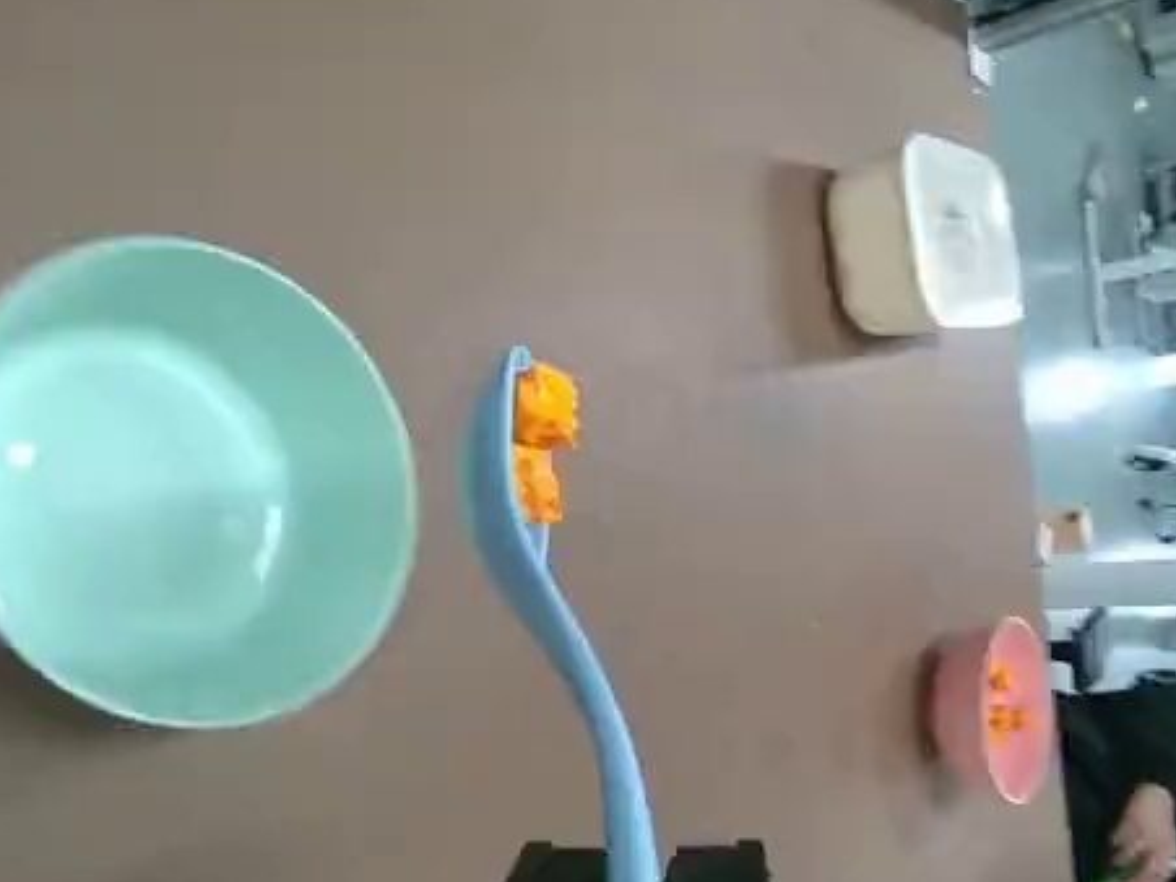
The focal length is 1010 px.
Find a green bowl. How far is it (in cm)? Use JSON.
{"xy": [173, 500], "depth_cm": 27.8}
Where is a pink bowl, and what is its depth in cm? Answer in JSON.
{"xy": [984, 735], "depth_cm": 67.7}
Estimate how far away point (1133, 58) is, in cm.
559.7
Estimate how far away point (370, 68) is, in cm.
34.9
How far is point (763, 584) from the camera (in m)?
0.554
